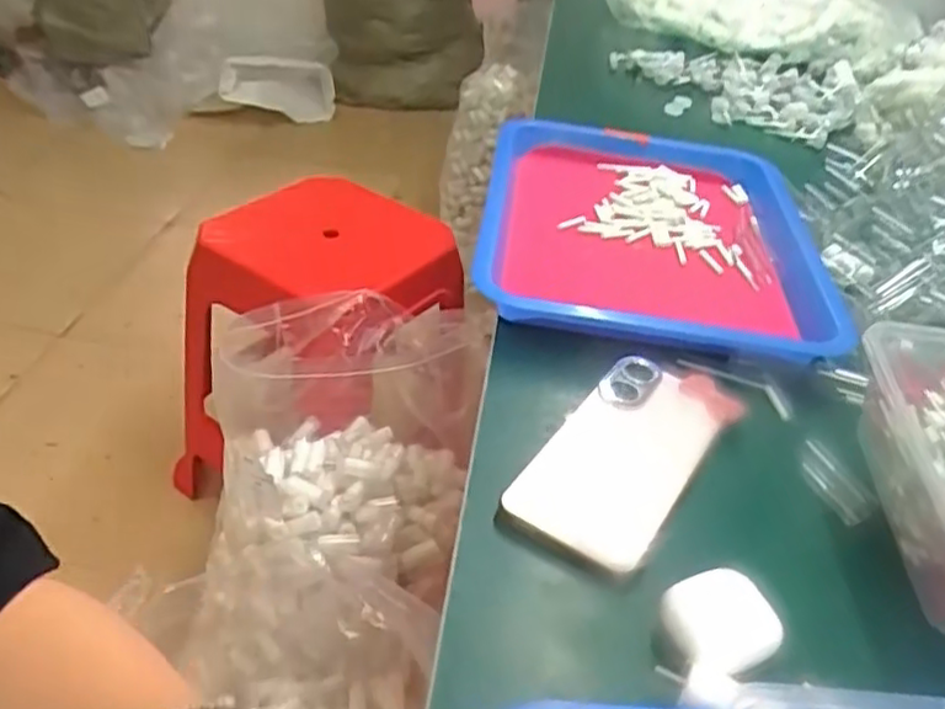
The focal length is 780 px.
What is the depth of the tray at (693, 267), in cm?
63.8
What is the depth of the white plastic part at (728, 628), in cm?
35.3
